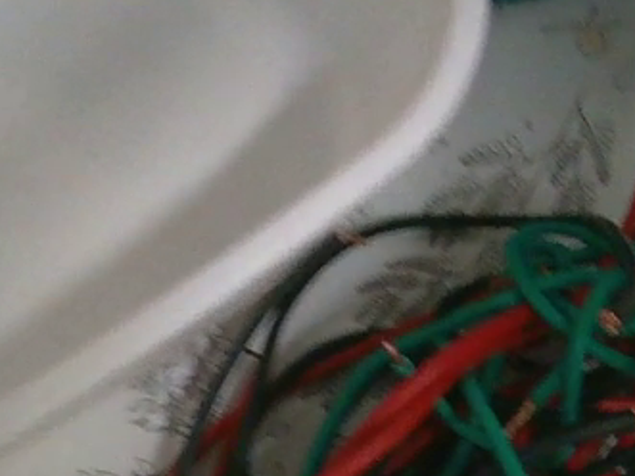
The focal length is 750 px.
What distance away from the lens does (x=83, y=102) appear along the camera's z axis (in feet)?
0.617

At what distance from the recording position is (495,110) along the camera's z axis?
20.1 centimetres

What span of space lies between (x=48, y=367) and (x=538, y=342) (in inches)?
4.11

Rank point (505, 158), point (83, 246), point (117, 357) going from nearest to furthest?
point (117, 357), point (83, 246), point (505, 158)

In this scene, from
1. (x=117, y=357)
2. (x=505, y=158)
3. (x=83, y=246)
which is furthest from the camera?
(x=505, y=158)

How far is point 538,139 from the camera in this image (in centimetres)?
19.9

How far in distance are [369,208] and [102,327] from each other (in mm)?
70

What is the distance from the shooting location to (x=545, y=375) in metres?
0.139

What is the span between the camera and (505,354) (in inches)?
5.50

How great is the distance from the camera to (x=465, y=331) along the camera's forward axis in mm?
140

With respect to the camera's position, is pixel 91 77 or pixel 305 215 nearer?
pixel 305 215

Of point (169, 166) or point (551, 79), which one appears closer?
point (169, 166)

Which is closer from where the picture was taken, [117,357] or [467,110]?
[117,357]

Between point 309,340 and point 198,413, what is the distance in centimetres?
3.1

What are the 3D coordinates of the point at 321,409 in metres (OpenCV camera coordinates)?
(0.001, 0.039, 0.167)

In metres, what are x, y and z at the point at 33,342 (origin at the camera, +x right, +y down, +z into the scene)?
(-0.065, 0.024, 0.165)

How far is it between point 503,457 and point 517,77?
0.112 metres

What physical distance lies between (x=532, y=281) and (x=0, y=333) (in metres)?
0.115

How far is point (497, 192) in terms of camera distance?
192mm

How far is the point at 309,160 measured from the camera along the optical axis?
190 mm

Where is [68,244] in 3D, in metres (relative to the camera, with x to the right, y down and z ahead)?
(-0.059, 0.002, 0.174)

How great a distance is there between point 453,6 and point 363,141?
0.065 metres

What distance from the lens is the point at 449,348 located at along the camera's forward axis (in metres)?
0.135
